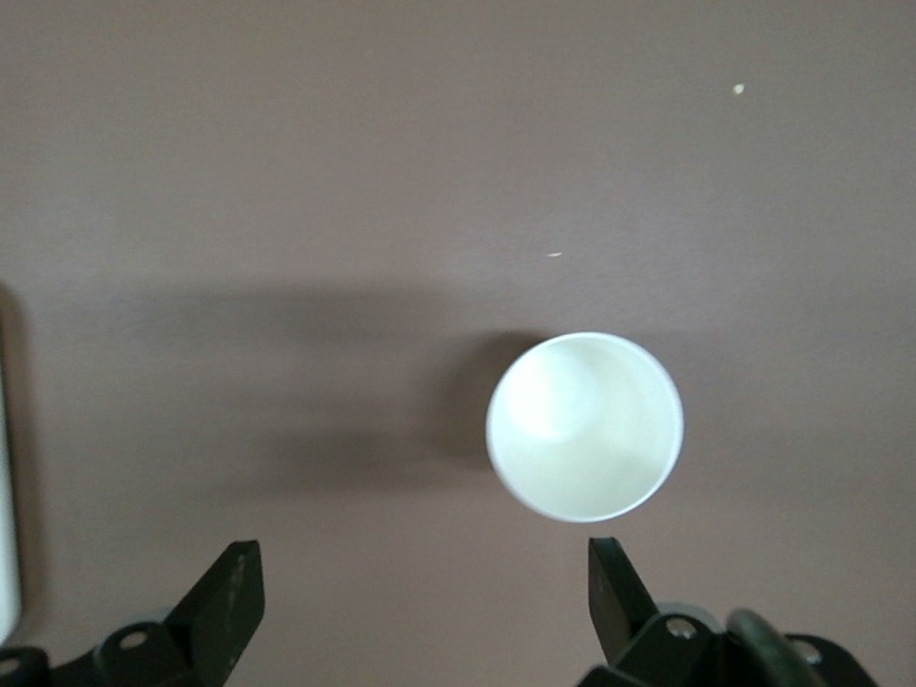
[request] Could you tell me how far to the left or right the cup is from the fingers?
[reply] right: 80mm
[request] In the tool frame, what's the up-or-down component of the offset to the cup from the tool axis?
[reply] up: 7mm
[request] How far does the cup lie from the point of view of this shot?
[reply] 300mm
